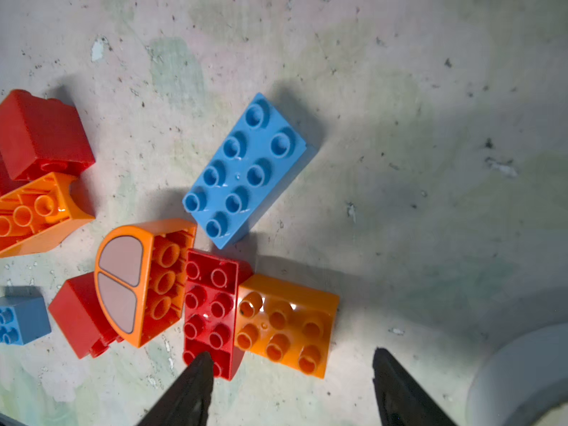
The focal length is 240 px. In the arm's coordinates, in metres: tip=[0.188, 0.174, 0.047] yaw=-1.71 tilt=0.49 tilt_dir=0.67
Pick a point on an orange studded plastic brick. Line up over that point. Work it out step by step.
Orange studded plastic brick: pixel (287, 314)
Where the gripper would land: (303, 333)
Offset right in the image ≈ -0.007 m
Offset up in the image ≈ 0.008 m
Image right, in the arm's axes = (cos(yaw), sin(yaw)) = (cos(-1.71), sin(-1.71)) = (-0.139, -0.990)
Image up, in the arm's axes = (-sin(yaw), cos(yaw)) = (0.990, -0.139)
Move = offset right × image right + offset up × image up = -0.007 × (-0.139, -0.990) + 0.008 × (0.990, -0.139) = (0.009, 0.006) m
Target = tip + move = (0.188, 0.174) + (0.009, 0.006) = (0.197, 0.180) m
Distance to move = √(0.009² + 0.006²) = 0.011 m
Lined up to begin with (within 0.02 m)? 0.011 < 0.02, so yes
